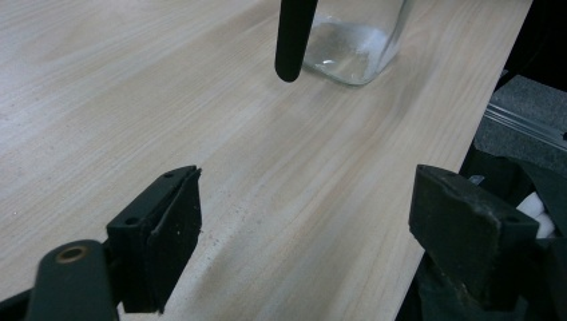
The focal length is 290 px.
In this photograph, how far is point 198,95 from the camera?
0.575ft

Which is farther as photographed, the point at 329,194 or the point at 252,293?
the point at 329,194

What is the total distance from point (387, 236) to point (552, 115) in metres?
1.447

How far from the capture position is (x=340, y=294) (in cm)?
11.7

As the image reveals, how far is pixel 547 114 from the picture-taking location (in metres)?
1.144

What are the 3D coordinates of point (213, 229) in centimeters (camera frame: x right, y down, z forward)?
(-3.1, 3.0, 12.9)

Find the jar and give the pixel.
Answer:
(355, 40)

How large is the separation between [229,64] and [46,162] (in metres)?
0.116

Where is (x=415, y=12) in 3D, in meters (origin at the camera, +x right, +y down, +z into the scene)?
(0.116, -0.131, 0.255)

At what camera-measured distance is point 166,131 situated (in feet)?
0.517

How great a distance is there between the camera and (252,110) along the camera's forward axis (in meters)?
0.172

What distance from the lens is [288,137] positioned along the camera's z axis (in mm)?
162

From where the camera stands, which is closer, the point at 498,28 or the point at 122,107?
the point at 122,107

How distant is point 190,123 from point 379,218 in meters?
0.111

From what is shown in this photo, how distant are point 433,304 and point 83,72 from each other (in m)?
0.274

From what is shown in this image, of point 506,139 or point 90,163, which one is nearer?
point 90,163

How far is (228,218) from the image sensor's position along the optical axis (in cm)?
13.2

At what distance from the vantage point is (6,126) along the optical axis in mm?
151
